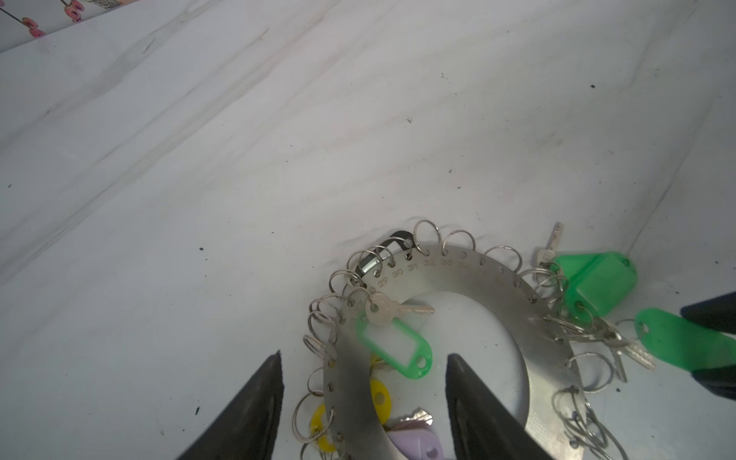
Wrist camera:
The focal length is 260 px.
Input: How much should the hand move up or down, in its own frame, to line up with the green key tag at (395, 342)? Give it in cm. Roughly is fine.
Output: It's 4cm down.
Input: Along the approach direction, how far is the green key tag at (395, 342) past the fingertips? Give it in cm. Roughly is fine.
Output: Close to 5cm.
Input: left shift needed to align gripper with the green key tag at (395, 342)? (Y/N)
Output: N
